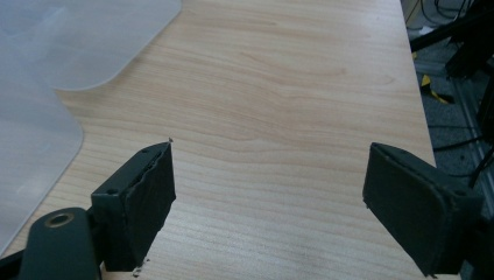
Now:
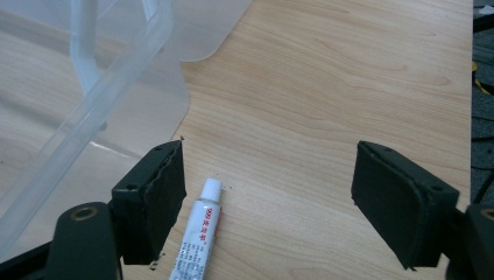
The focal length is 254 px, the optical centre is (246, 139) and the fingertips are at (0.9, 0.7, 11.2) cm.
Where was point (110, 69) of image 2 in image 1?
out of view
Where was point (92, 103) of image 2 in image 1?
out of view
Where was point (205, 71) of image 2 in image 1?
[108, 101]
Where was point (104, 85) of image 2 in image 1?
out of view
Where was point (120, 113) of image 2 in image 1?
out of view
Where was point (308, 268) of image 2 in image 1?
out of view
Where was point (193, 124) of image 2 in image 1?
[86, 166]
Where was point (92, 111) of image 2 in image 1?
out of view
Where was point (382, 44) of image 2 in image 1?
[315, 51]
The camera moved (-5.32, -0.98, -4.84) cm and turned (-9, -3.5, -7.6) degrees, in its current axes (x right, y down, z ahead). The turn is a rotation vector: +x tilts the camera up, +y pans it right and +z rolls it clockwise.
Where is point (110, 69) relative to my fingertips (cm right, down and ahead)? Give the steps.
Same point in image 1: out of view, so can't triangulate
Depth by eye ≈ 12.4 cm
Right of the camera = (x - centre x) × depth / focal length = (110 - 246) × 12.4 / 254 = -6.6 cm
Down from the camera = (y - centre y) × depth / focal length = (69 - 139) × 12.4 / 254 = -3.4 cm
Offset = (right, down, depth) - fingertips = (-6.6, -3.4, 12.4) - (0.9, 0.7, 11.2) = (-7.5, -4.1, 1.2) cm
Between the fingers? no
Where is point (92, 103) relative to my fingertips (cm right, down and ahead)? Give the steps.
Same point in image 1: out of view, so can't triangulate
Depth by eye ≈ 11.9 cm
Right of the camera = (x - centre x) × depth / focal length = (92 - 246) × 11.9 / 254 = -7.2 cm
Down from the camera = (y - centre y) × depth / focal length = (103 - 139) × 11.9 / 254 = -1.7 cm
Offset = (right, down, depth) - fingertips = (-7.2, -1.7, 11.9) - (0.9, 0.7, 11.2) = (-8.1, -2.4, 0.7) cm
Between the fingers? no
